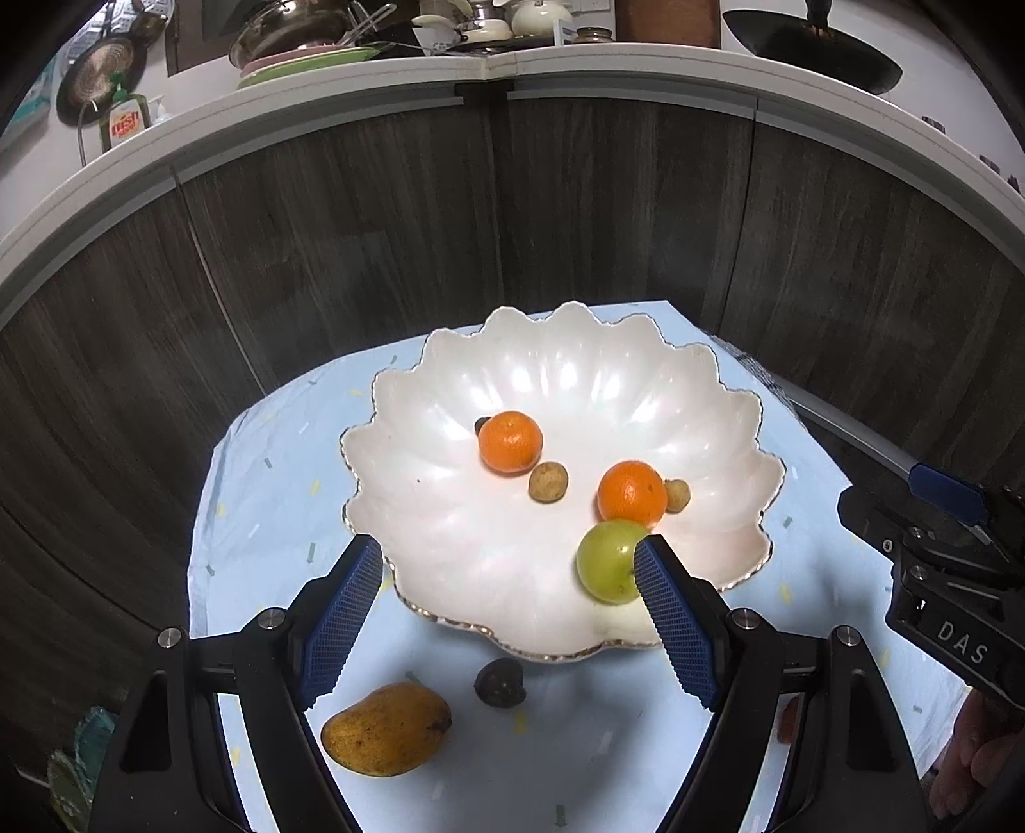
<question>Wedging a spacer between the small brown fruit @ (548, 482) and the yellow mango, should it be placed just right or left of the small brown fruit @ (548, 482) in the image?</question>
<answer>left</answer>
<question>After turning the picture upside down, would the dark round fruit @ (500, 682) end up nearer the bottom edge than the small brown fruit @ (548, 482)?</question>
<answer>no</answer>
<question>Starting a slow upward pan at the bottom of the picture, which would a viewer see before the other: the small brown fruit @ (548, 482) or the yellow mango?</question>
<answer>the yellow mango</answer>
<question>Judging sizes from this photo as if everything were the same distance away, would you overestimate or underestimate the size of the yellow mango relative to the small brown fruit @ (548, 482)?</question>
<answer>overestimate</answer>
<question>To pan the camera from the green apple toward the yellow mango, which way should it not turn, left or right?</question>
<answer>right</answer>
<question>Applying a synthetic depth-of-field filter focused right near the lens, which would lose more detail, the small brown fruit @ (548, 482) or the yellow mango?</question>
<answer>the small brown fruit</answer>
